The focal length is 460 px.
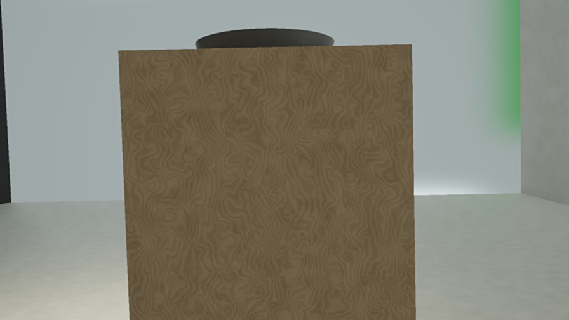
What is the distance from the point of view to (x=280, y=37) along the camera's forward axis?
1.486 feet

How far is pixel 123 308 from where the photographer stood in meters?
1.781

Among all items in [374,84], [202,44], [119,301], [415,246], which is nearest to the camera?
[374,84]

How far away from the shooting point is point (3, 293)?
201.5 cm

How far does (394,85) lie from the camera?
14.47 inches

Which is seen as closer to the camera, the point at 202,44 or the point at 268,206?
the point at 268,206

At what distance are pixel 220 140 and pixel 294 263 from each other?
116 millimetres

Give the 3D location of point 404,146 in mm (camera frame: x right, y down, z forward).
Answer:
(97, -11, 370)

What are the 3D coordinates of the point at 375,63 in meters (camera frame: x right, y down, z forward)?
(0.073, -0.078, 0.366)

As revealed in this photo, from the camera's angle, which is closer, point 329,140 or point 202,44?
point 329,140

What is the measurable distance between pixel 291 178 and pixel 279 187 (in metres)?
0.012

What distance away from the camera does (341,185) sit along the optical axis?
37.0 cm

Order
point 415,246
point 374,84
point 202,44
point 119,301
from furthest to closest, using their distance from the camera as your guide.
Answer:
point 415,246 → point 119,301 → point 202,44 → point 374,84

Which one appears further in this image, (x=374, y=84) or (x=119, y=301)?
(x=119, y=301)

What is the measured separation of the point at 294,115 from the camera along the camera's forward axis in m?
0.366

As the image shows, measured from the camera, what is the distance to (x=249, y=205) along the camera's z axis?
14.50 inches

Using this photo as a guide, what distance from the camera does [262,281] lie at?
371 mm

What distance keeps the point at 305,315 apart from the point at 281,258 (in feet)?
0.168

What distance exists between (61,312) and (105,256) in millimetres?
893

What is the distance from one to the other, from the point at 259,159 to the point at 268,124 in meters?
0.029

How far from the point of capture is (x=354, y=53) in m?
0.365

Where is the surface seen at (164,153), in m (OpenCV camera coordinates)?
(-0.096, -0.005, 0.365)

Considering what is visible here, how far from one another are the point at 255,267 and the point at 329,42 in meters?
0.260
